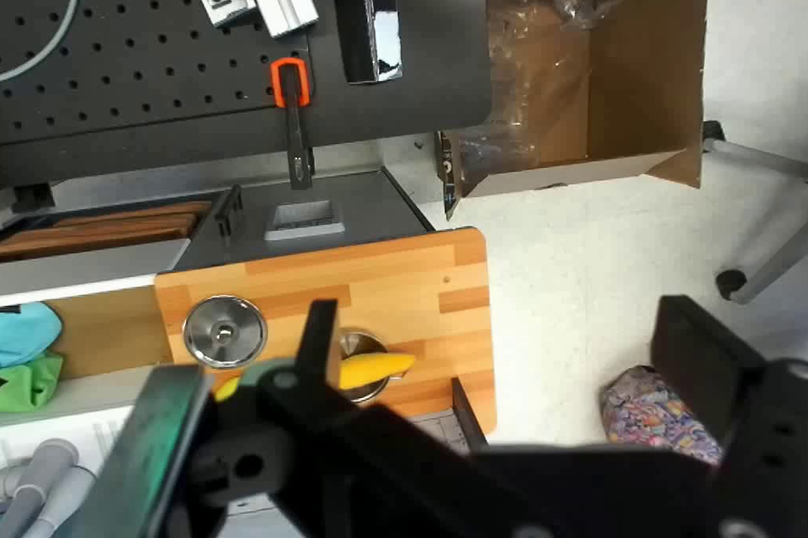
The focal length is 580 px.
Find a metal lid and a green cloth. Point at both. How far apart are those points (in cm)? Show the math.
Metal lid: pixel (223, 325), depth ≈ 69.5 cm
Green cloth: pixel (23, 394), depth ≈ 68.2 cm
Offset across the image ≈ 24.4 cm
Depth offset = 69.5 − 68.2 = 1.3 cm
Straight-line distance = √(offset across the image² + depth offset²) = √(24.4² + 1.3²) = 24.4 cm
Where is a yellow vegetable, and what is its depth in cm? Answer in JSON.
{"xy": [371, 366], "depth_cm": 69.1}
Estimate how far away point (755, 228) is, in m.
1.397
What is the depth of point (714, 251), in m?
1.403
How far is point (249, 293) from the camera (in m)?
0.698
